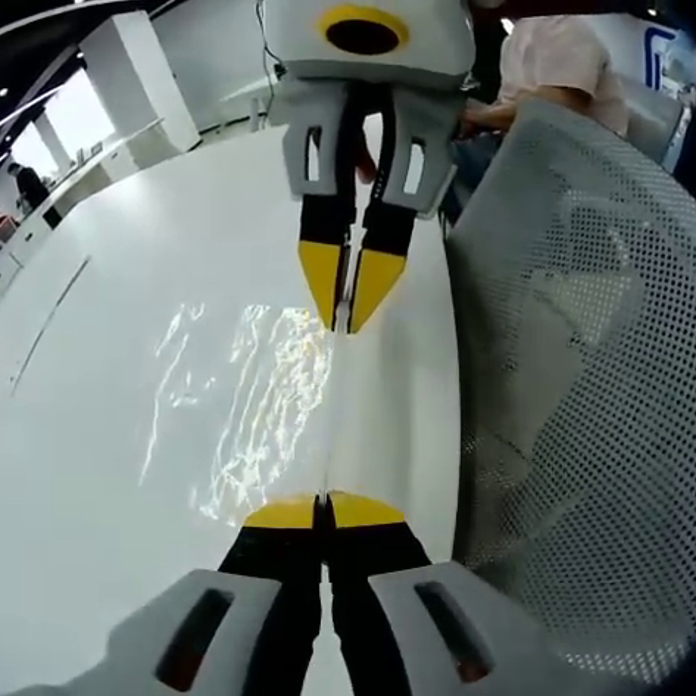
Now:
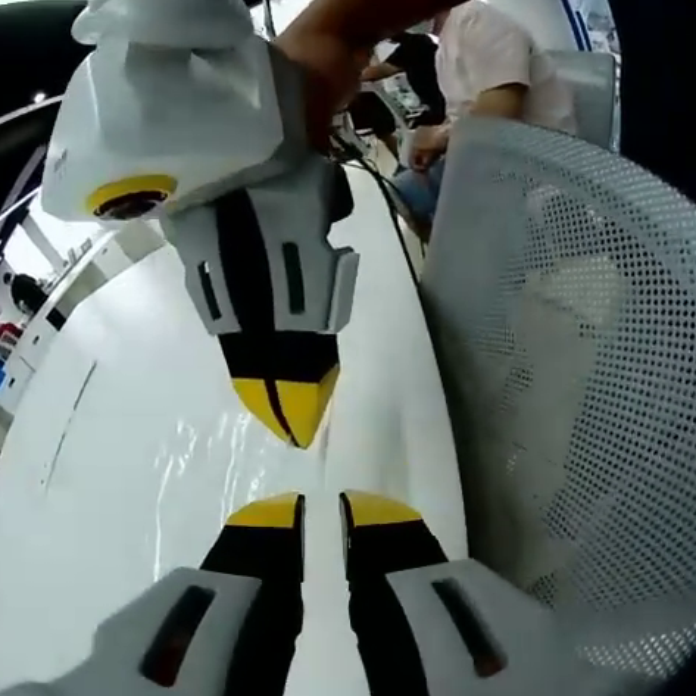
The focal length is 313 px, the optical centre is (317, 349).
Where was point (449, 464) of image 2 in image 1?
[452, 419]
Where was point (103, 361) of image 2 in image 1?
[97, 257]
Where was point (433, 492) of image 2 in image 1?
[432, 444]
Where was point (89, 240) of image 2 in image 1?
[100, 143]
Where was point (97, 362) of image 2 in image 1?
[91, 258]
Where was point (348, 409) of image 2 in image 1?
[357, 343]
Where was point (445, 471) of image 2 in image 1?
[446, 425]
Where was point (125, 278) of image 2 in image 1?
[133, 182]
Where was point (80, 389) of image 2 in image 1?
[68, 285]
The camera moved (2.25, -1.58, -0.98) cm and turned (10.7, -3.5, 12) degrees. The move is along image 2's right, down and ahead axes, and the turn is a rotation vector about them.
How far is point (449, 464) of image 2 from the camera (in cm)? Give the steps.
Match in image 1: (452, 419)
Lens distortion: too large to triangulate
Depth: about 17.2 cm
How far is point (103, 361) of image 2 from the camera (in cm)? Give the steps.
Match in image 1: (97, 257)
Lens distortion: too large to triangulate
Depth: about 49.6 cm
